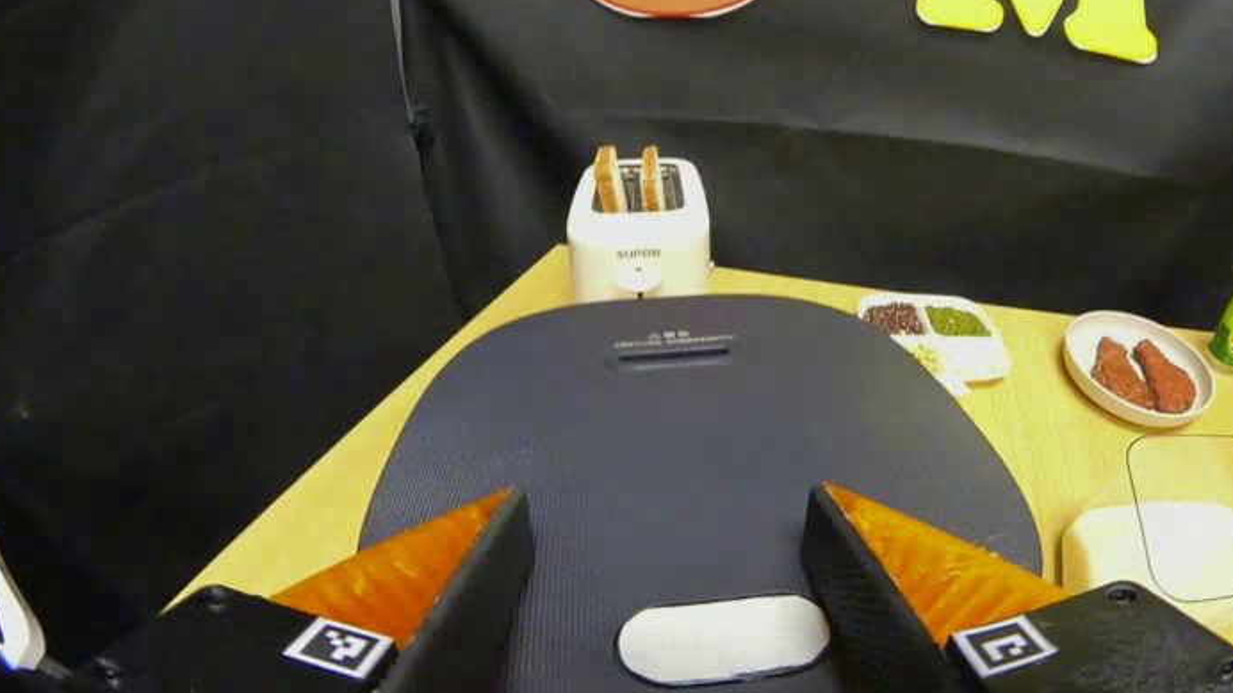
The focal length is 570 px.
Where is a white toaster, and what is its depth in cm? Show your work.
Pixel: (638, 250)
Opposite edges: (567, 232), (709, 222)
Apparent size = sqrt((709 - 567)^2 + (232 - 222)^2) = 142 px
True size: about 11.7 cm
Distance = focal length * true size / apparent size = 570 * 11.7 / 142 = 47.0 cm
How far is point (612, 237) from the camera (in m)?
0.449
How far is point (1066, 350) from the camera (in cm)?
50.6
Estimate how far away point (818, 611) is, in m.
0.112
